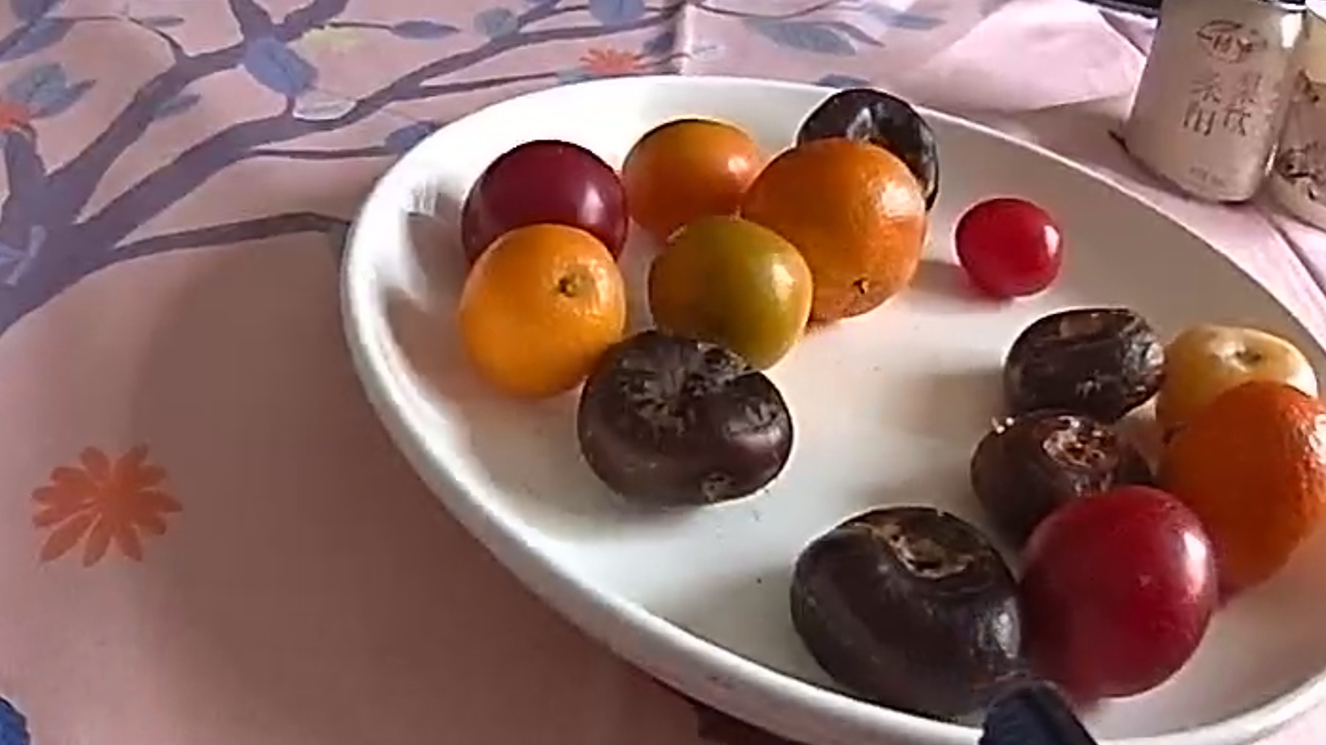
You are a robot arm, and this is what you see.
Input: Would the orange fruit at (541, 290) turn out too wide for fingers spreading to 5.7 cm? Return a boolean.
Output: False
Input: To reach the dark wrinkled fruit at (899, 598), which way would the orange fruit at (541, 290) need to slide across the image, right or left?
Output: Right
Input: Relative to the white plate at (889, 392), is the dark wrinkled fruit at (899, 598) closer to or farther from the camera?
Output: Closer
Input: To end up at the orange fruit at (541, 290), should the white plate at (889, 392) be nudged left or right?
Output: Left
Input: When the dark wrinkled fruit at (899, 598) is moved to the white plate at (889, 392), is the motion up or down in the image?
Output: Up
